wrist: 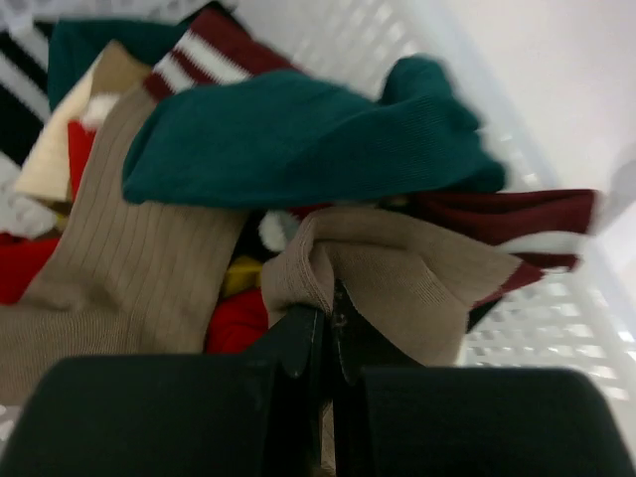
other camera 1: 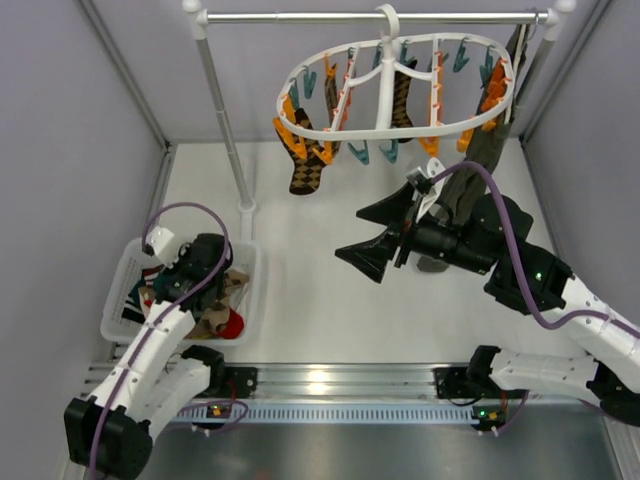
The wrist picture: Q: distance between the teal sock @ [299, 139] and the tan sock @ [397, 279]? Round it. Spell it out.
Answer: six centimetres
